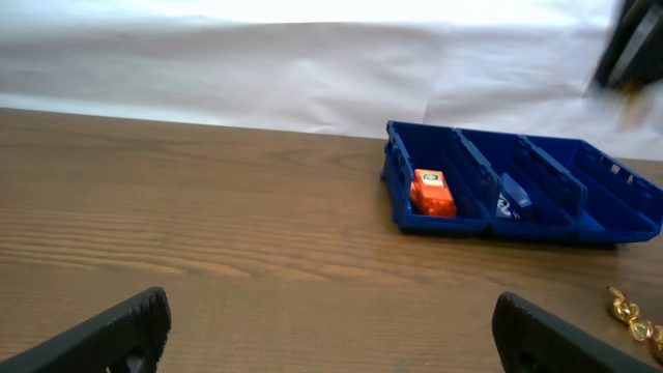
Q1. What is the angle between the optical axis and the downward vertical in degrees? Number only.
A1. 58

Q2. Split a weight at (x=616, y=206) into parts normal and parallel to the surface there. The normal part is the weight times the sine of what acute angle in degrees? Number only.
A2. 4

